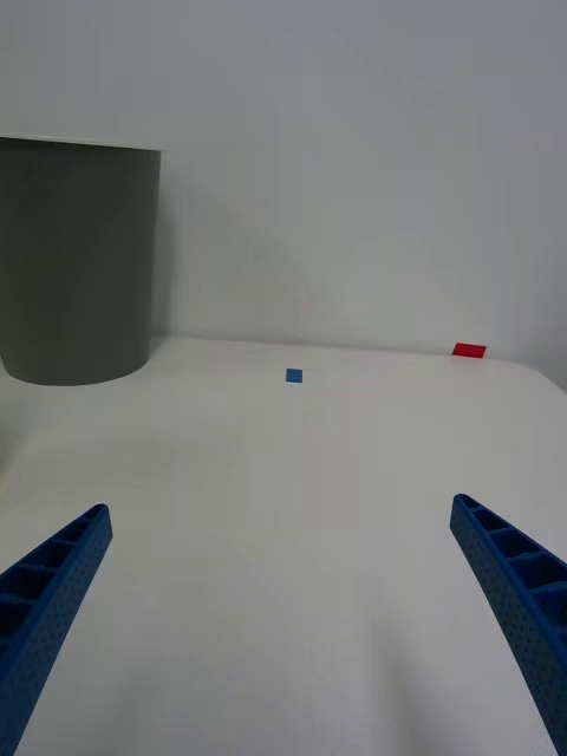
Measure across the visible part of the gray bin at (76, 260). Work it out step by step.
Real size ≈ 22.5 cm
Edges: (80, 144), (80, 384)
Size in pixels = 384 - 144 = 240 px
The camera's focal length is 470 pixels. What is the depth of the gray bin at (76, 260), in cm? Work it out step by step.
Distance = focal length * real size / size in pixels = 470 * 22.5 / 240 = 44.1 cm
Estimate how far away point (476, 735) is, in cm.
20.3
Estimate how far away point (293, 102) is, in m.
0.51
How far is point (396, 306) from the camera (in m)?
0.63
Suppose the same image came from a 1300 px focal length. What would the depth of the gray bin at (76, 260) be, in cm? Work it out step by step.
Distance = focal length * real size / size in pixels = 1300 * 22.5 / 240 = 121.9 cm
